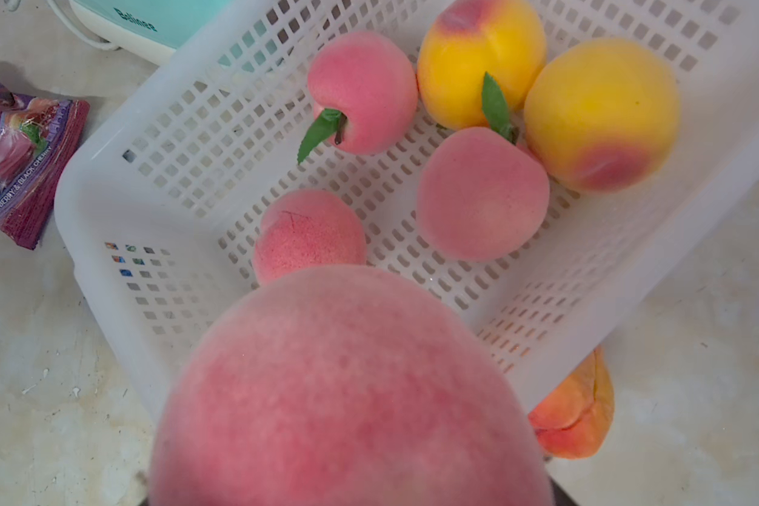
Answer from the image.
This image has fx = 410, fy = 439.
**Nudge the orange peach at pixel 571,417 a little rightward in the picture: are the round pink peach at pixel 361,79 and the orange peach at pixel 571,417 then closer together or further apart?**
Further apart

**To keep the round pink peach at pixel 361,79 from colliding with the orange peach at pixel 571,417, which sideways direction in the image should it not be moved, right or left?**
Right

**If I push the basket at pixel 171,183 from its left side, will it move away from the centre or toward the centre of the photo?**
Toward the centre

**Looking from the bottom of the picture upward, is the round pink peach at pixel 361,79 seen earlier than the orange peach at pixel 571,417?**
No

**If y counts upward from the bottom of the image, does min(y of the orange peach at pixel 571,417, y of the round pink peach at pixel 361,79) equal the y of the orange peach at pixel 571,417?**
Yes

